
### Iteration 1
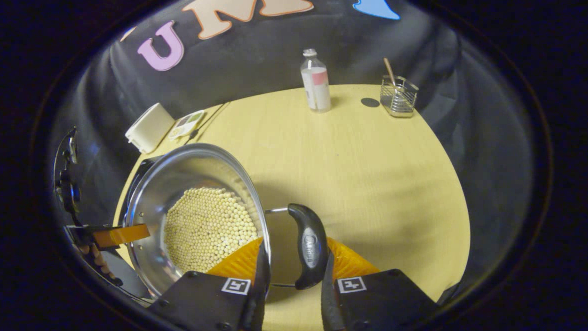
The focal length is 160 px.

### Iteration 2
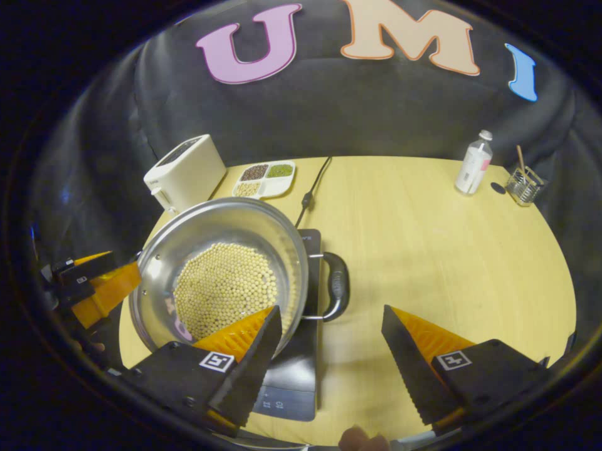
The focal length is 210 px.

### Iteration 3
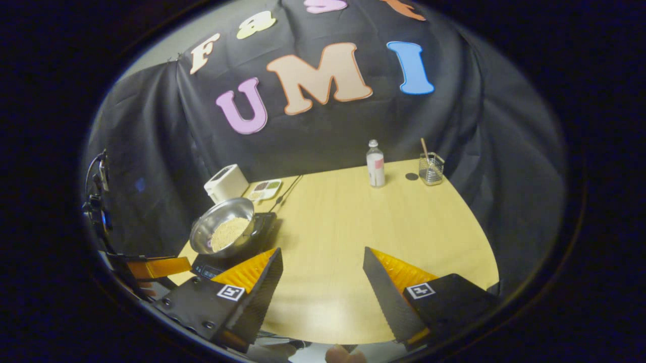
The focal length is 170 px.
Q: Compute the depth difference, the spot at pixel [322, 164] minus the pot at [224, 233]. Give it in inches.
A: 13.1 inches
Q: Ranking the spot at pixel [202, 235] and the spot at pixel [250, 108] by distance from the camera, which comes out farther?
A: the spot at pixel [250, 108]
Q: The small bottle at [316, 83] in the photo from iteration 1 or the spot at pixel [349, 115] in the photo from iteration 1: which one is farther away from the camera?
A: the spot at pixel [349, 115] in the photo from iteration 1
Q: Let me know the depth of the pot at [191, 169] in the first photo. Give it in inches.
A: 7.5 inches
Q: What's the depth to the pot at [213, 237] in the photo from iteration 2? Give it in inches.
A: 11.8 inches
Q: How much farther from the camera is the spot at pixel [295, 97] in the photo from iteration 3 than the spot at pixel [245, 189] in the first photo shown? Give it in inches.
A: 16.5 inches
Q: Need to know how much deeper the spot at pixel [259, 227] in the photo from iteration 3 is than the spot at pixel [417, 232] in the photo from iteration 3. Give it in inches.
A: 2.4 inches
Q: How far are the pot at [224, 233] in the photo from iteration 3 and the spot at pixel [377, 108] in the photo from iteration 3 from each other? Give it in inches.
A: 30.8 inches
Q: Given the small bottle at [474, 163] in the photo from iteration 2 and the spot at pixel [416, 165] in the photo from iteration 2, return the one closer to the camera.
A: the small bottle at [474, 163] in the photo from iteration 2
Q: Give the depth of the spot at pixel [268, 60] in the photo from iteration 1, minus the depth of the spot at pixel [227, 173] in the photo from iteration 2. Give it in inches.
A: -7.9 inches
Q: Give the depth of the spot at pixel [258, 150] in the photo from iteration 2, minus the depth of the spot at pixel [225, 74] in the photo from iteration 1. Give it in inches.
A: 5.6 inches
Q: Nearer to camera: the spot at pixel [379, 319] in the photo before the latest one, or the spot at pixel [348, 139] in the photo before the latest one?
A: the spot at pixel [379, 319] in the photo before the latest one
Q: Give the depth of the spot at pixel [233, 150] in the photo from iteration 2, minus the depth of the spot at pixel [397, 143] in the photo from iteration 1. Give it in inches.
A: 11.6 inches
